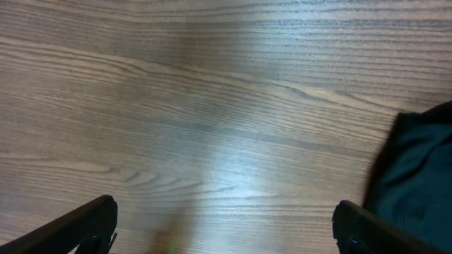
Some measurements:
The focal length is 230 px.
How far to go forward till I'm level with the black fabric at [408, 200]?
(A) 0.53 m (B) 0.23 m (C) 0.15 m (D) 0.35 m
C
Looking at the image, does the black fabric sit to the right of the end effector?
(A) No (B) Yes
B
